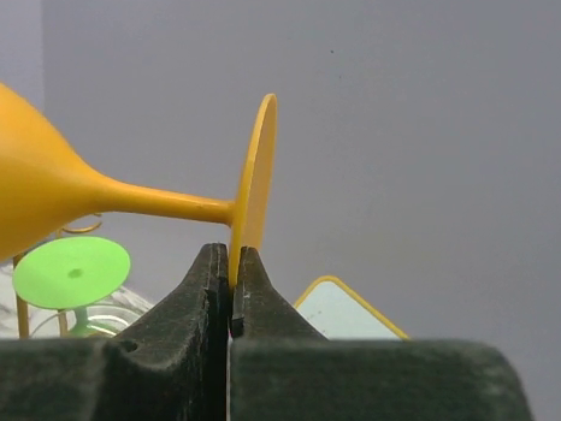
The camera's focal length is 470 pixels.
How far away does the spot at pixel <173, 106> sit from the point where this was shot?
The depth is 69.7 cm.
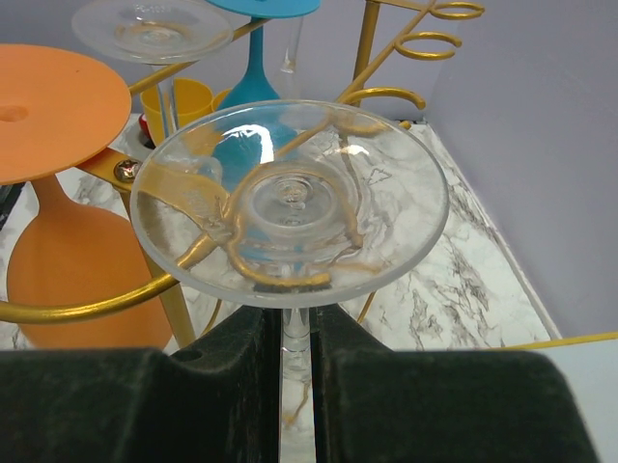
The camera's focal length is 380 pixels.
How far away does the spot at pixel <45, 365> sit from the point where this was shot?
The depth is 3.2 cm.
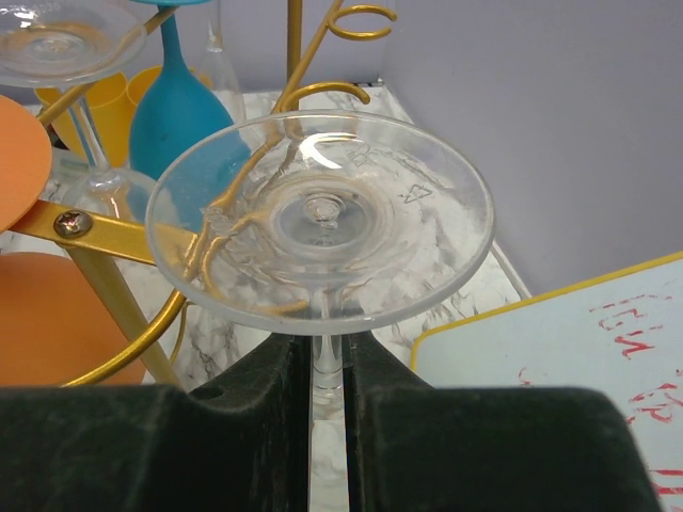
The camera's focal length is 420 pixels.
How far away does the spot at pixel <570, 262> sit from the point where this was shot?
The depth is 49.3 cm.
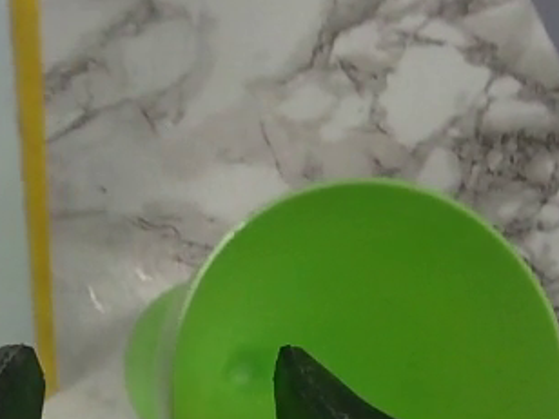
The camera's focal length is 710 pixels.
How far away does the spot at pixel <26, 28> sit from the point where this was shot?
The depth is 15.1 cm.
